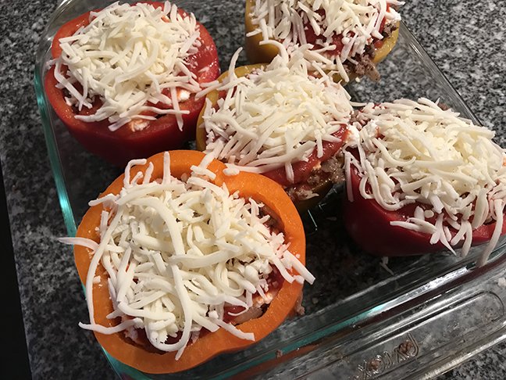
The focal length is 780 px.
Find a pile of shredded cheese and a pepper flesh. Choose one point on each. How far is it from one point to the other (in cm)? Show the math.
Pile of shredded cheese: at (183, 256), depth ≈ 26.8 cm
Pepper flesh: at (219, 336), depth ≈ 27.9 cm
Gap across the image ≈ 3.2 cm
Depth gap = 27.9 − 26.8 = 1.1 cm
Straight-line distance = √(gap across the image² + depth gap²) = √(3.2² + 1.1²) = 3.4 cm
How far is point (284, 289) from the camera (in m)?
0.287
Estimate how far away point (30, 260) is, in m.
0.357
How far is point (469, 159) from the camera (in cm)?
30.7
